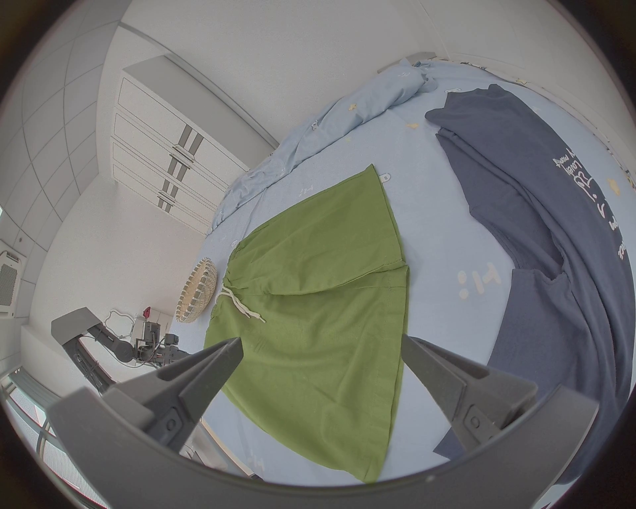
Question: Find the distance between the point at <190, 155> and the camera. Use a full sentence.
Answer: The point at <190, 155> sits 114.7 centimetres from the camera.

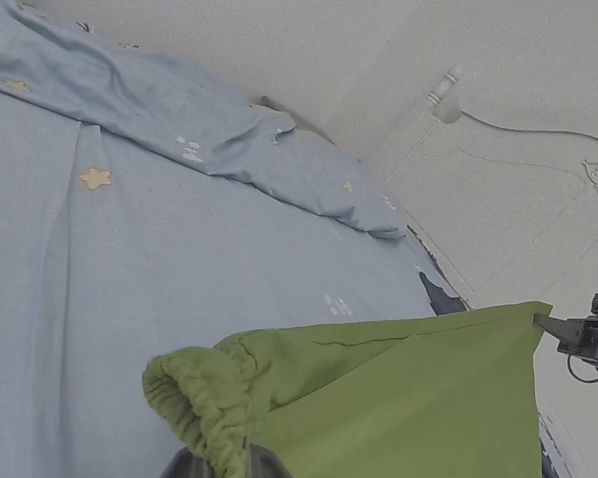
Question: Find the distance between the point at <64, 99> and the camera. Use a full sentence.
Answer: The point at <64, 99> sits 32.8 centimetres from the camera.

